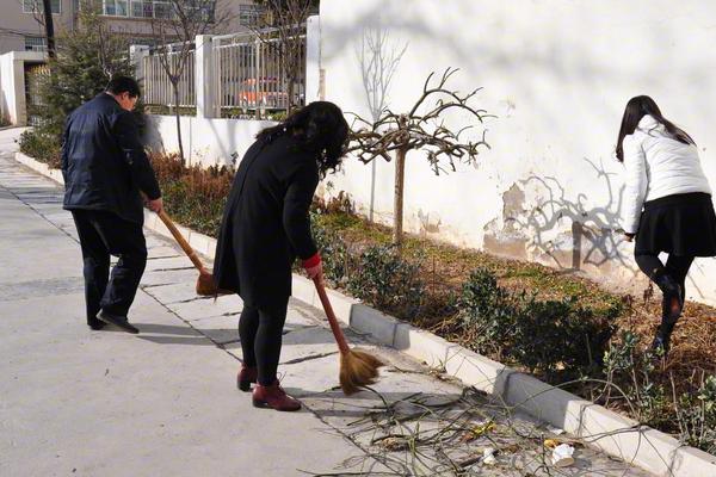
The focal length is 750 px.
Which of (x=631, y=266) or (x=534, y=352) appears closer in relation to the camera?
(x=534, y=352)

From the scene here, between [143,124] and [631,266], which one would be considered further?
[143,124]

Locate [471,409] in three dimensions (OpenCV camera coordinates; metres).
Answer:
(0.63, 0.94, 4.15)

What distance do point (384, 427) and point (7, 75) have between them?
31222mm

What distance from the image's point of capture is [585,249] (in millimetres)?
6621

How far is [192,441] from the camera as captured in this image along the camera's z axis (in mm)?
3754

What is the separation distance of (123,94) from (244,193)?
6.38ft

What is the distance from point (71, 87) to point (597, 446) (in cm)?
1445

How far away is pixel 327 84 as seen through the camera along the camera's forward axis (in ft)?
32.0

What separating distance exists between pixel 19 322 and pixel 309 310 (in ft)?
7.22

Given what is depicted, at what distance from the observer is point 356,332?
562 cm

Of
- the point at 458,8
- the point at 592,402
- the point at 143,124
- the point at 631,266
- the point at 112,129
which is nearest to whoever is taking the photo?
the point at 592,402

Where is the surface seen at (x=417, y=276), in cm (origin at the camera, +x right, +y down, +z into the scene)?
(50, 32, 634)

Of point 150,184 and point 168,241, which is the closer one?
point 150,184

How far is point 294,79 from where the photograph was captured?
35.0 feet

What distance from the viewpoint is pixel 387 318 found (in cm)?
541

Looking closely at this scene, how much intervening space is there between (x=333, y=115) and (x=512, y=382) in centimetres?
183

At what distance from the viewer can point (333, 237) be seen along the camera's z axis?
695 centimetres

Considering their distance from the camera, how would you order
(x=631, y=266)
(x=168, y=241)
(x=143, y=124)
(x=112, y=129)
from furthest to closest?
(x=143, y=124)
(x=168, y=241)
(x=631, y=266)
(x=112, y=129)

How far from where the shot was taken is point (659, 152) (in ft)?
14.9

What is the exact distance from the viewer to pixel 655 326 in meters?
5.27

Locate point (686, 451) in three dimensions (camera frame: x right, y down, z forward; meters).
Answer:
(1.47, 0.95, 3.38)

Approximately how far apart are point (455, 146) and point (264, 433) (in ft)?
12.4
